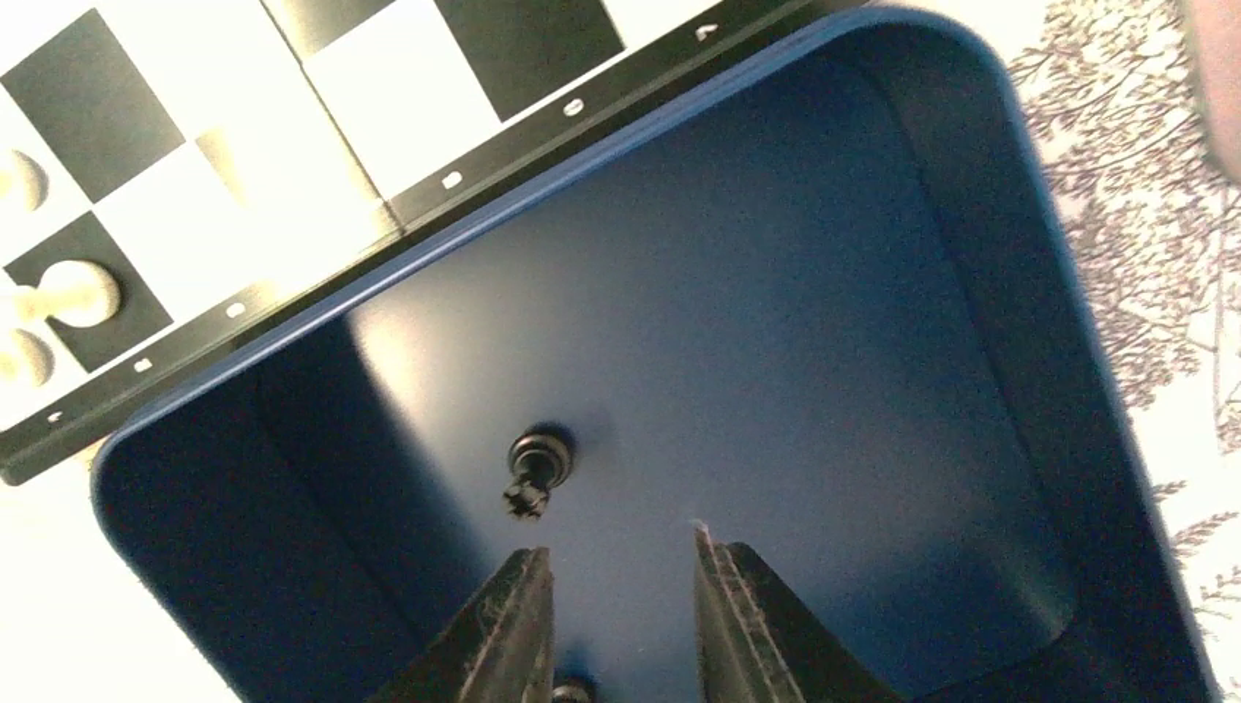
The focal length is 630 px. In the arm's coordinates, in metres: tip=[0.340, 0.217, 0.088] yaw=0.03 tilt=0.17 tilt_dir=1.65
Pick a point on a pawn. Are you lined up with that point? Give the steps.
Pawn: at (75, 296)
Spot straight below the gripper: (642, 405)
Offset right in the image ~ -0.137 m
Offset up in the image ~ 0.035 m
Image right, in the arm's axes = (cos(yaw), sin(yaw)) = (cos(0.03), sin(0.03)) = (1.000, 0.030)
Image up, in the arm's axes = (-sin(yaw), cos(yaw)) = (-0.030, 1.000)
Move = offset right * image right + offset up * image up = -0.137 * (1.000, 0.030) + 0.035 * (-0.030, 1.000) = (-0.138, 0.031) m
New position = tip + move = (0.340, 0.217) + (-0.138, 0.031) = (0.202, 0.248) m
Length of the move = sqrt((-0.138)**2 + 0.031**2) = 0.141 m
Lined up (within 0.02 m)? 0.141 >= 0.02, so no
